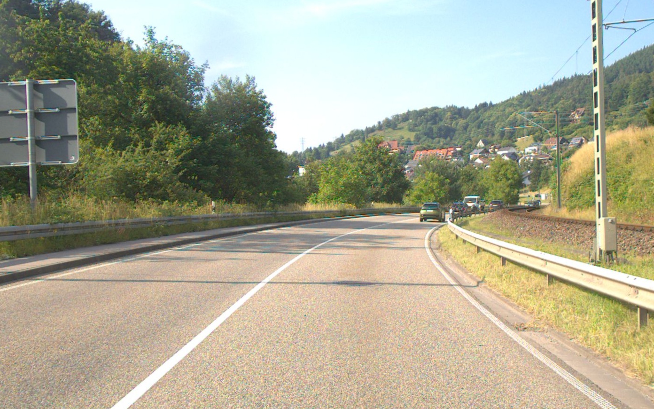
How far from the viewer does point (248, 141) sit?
49.4m

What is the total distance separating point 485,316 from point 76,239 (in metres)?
13.8

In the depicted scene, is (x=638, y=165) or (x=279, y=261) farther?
(x=638, y=165)

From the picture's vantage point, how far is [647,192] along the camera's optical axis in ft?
144

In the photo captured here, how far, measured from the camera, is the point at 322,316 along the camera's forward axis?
34.4ft

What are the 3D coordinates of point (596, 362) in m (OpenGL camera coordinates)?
(2.78, -1.55, -7.73)

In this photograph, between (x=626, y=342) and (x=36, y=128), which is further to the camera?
(x=36, y=128)

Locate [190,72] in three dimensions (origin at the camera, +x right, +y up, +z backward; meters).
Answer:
(-8.65, 7.96, -48.31)

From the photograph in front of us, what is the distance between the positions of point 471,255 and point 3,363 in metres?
14.1

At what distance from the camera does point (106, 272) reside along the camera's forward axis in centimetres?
1572

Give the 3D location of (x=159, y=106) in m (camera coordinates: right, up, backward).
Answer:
(-9.36, 5.22, -42.88)

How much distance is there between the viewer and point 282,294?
1290 cm

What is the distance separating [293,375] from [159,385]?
3.95 ft

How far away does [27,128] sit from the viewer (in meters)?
21.7

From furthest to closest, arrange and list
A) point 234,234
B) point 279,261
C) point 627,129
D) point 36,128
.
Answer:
point 627,129 > point 234,234 > point 36,128 > point 279,261

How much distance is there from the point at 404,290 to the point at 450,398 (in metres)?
7.75

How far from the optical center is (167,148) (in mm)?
41881

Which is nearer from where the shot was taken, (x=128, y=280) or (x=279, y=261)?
(x=128, y=280)

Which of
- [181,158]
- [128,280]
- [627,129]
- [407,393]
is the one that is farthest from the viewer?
[627,129]

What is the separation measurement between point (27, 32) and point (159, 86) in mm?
15988

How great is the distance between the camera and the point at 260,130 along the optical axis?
49.5m

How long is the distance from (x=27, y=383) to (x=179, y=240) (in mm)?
18775

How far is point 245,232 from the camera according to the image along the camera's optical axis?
34080 mm
